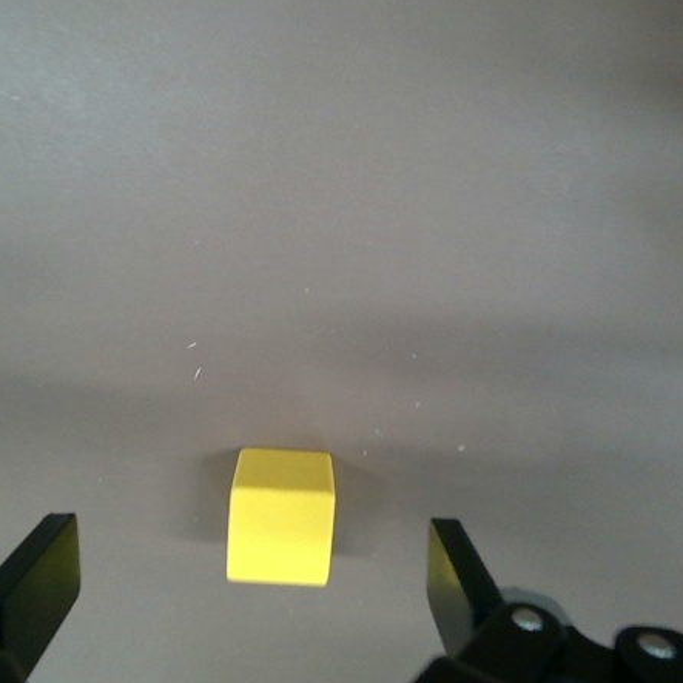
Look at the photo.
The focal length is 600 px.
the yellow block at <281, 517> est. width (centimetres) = 5.0
